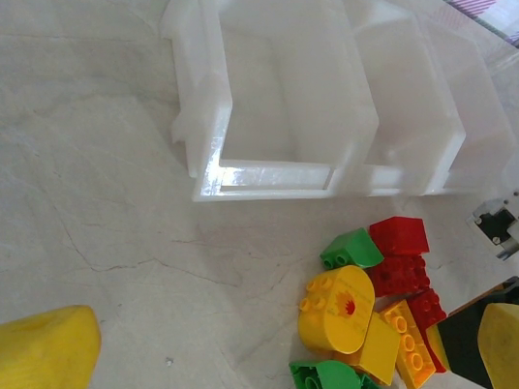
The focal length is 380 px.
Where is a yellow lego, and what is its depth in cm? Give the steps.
Position in the image: (336, 306)
Opposite edges: (332, 349), (340, 268)
Size in the image = √((340 - 332)² + (349 - 268)²) = 81 px
Real size ≈ 5.5 cm
Distance from the camera = focal length · real size / size in the image = 380 · 5.5 / 81 = 25.8 cm
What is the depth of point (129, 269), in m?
0.227
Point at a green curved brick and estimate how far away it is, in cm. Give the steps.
Position in the image: (353, 248)
Opposite edges: (323, 262), (374, 244)
Size in the image = √((374 - 323)² + (262 - 244)²) = 54 px
Real size ≈ 4.3 cm
Distance from the camera = focal length · real size / size in the image = 380 · 4.3 / 54 = 30.3 cm
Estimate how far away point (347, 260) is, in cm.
29.0
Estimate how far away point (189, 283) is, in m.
0.244
